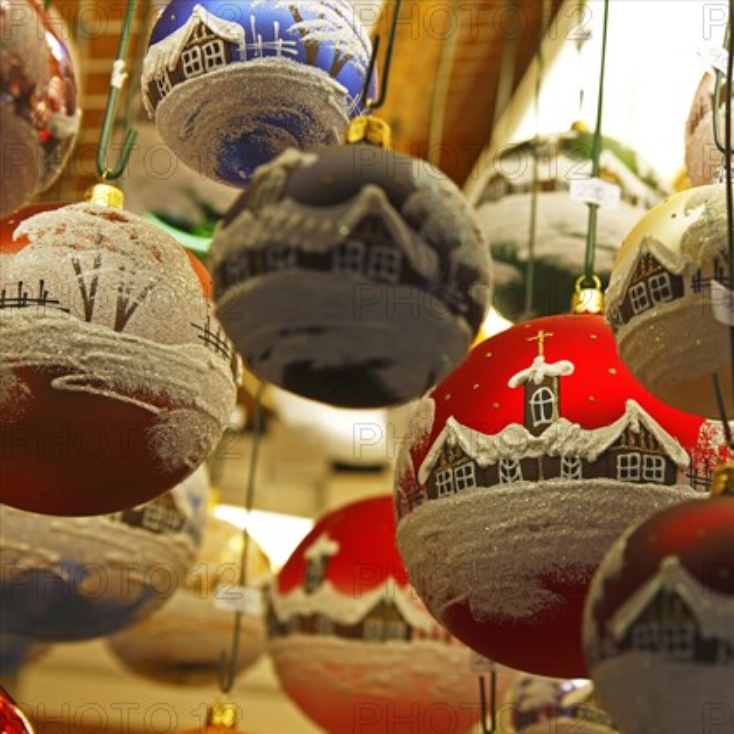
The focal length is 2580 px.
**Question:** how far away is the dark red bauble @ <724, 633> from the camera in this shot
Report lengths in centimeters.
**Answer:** About 61.7 cm

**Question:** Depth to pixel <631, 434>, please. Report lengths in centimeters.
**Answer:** About 73.0 cm

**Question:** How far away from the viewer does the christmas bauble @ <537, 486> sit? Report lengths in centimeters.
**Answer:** About 72.2 cm

